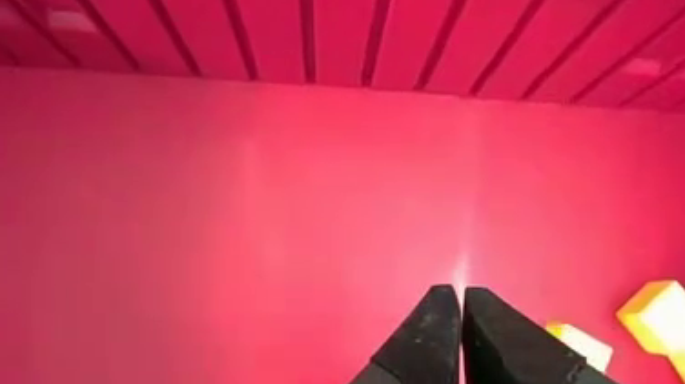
Looking through the camera, the surface at (61,224) is about 0.340 metres away.
The z-distance from the camera to the surface at (294,126) is 0.353 metres.
The segment joining the surface at (101,292) and the surface at (436,73) has a length of 0.218 metres.
